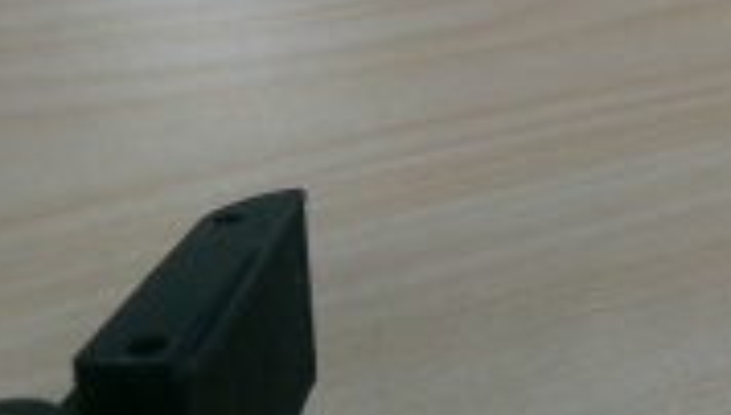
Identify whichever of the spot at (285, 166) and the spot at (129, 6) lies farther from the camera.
the spot at (129, 6)

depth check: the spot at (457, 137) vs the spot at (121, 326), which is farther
the spot at (457, 137)

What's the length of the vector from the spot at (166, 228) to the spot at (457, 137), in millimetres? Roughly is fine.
approximately 55 millimetres

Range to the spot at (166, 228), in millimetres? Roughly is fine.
approximately 158 millimetres

